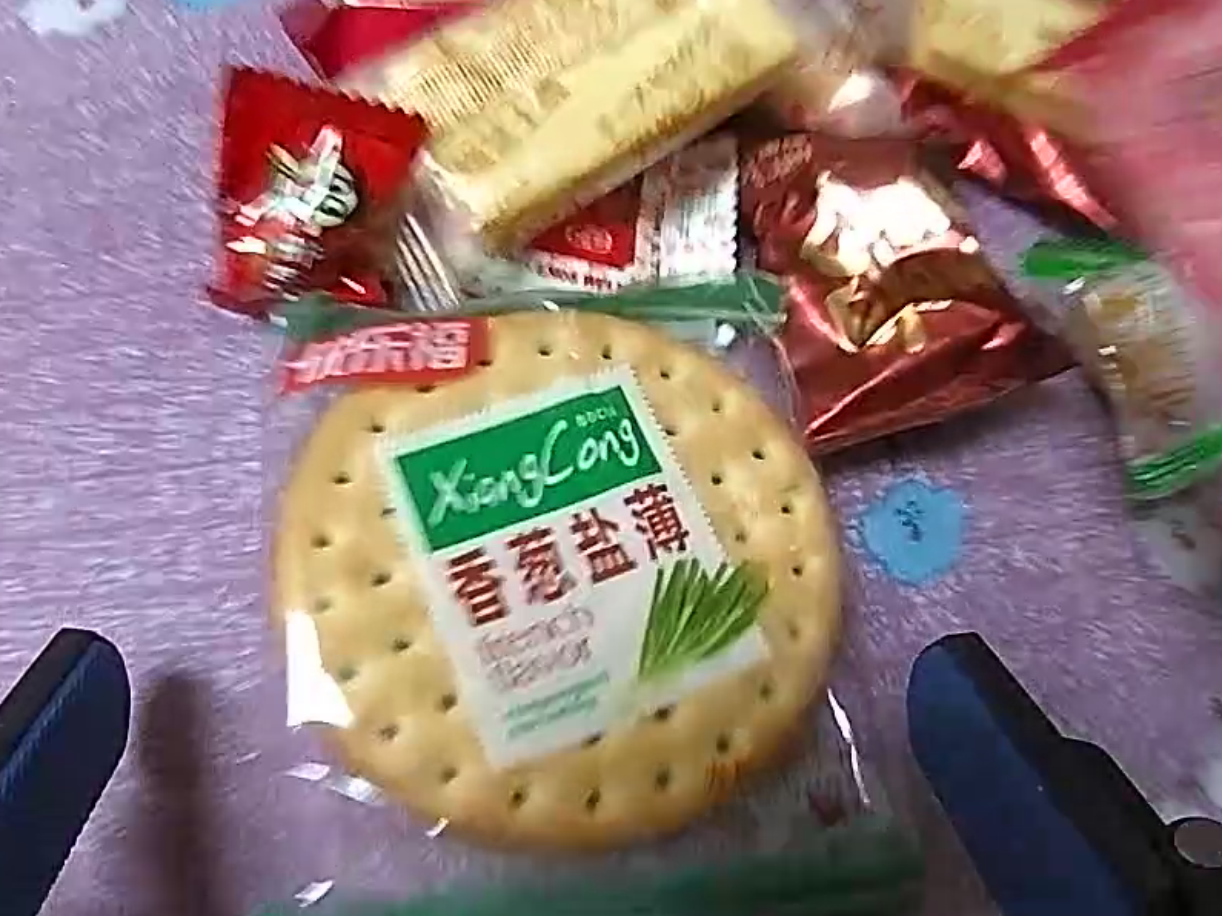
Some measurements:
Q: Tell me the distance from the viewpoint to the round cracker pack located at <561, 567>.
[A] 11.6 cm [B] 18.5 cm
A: A
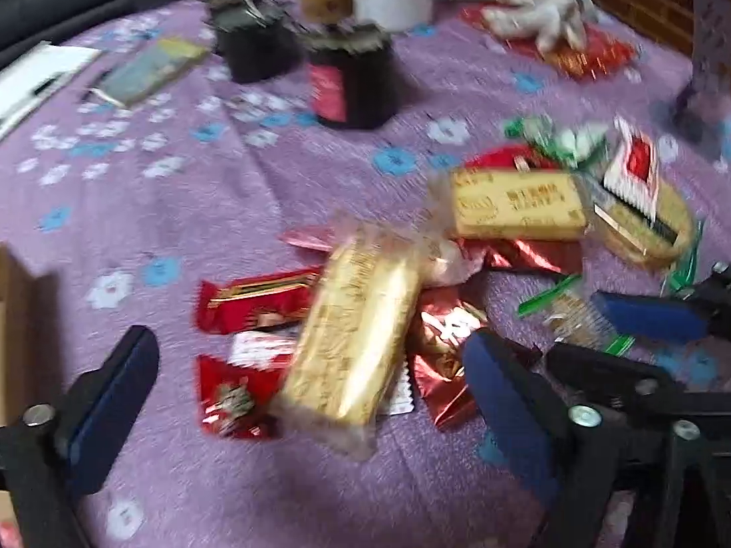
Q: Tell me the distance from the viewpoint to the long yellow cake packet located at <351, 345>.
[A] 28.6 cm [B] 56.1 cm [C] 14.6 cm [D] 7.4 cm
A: C
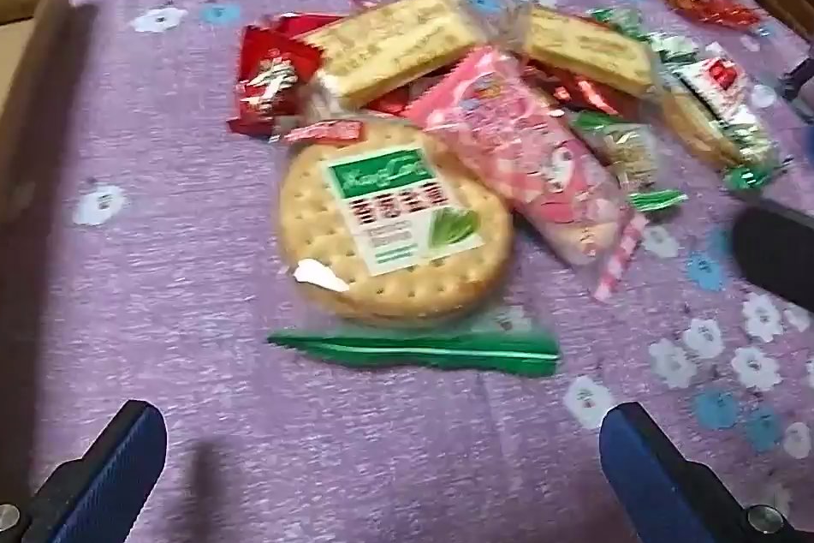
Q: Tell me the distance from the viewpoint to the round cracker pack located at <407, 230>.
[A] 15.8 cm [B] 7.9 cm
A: A
